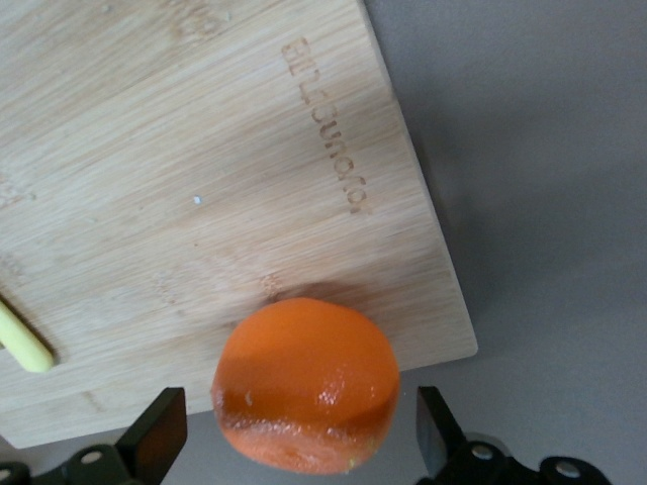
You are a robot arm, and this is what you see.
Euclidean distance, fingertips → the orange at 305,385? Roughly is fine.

0.03 m

